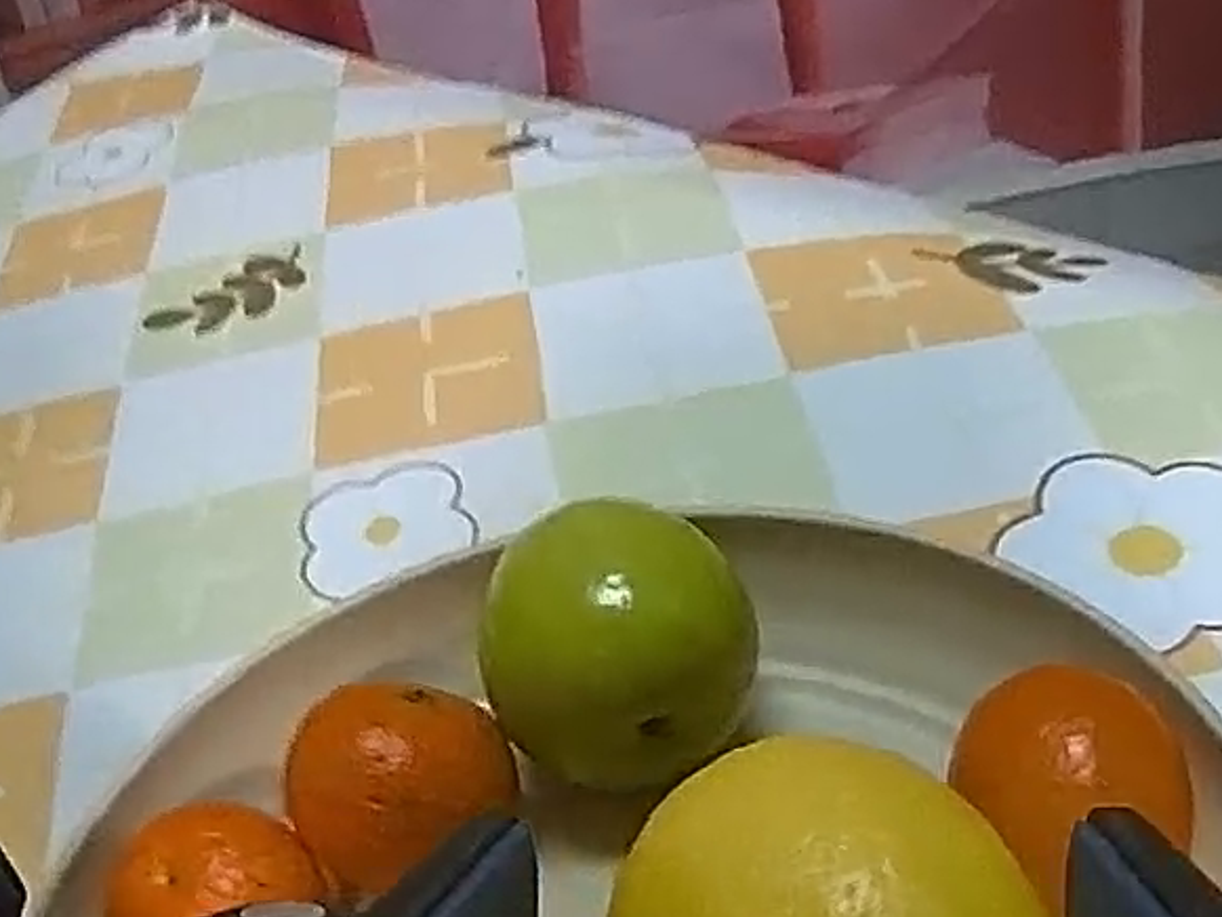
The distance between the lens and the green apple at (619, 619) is 0.240 m.
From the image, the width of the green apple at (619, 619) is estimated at 0.045 m.
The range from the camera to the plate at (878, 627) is 0.265 m.
